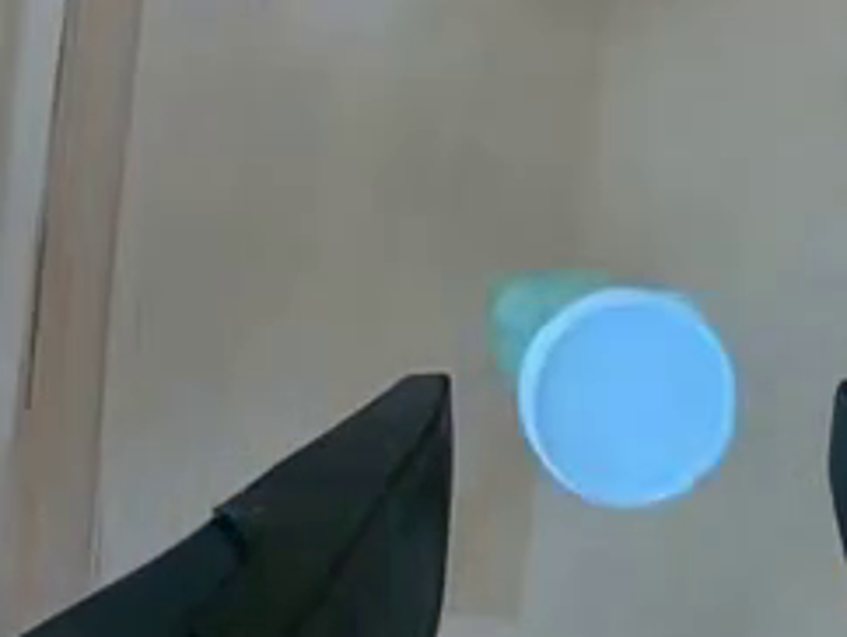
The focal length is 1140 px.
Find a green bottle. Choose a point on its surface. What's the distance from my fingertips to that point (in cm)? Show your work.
Where the fingertips would meet: at (665, 435), depth ≈ 11.0 cm
Green bottle: at (624, 397), depth ≈ 13.6 cm
Forward = object depth - fingertip depth = 13.6 - 11.0 = 2.6 cm
Right of the fingertips ≈ -0.2 cm
Down from the fingertips ≈ 0.0 cm
Straight-line distance = √(forward² + right² + down²) = √(2.6² + (-0.2)² + 0.0²) = 2.6 cm
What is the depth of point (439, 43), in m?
0.20
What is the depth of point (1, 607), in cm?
19.1
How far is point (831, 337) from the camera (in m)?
0.21
